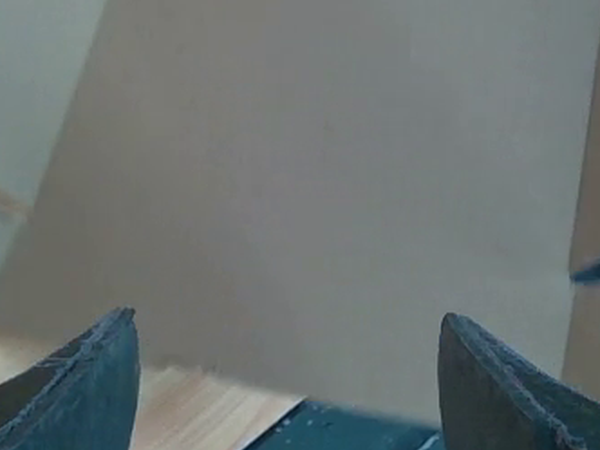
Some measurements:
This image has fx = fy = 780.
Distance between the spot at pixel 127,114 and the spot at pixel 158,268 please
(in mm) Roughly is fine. 84 millimetres
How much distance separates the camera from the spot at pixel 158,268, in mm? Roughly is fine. 350 millimetres
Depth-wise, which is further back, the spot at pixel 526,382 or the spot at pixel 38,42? The spot at pixel 38,42
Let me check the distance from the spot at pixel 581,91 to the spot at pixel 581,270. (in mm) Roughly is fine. 69 millimetres
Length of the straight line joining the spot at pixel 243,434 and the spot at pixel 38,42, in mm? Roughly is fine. 226 millimetres
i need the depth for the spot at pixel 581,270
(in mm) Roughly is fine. 277 millimetres
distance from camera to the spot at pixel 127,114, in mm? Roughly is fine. 385 millimetres
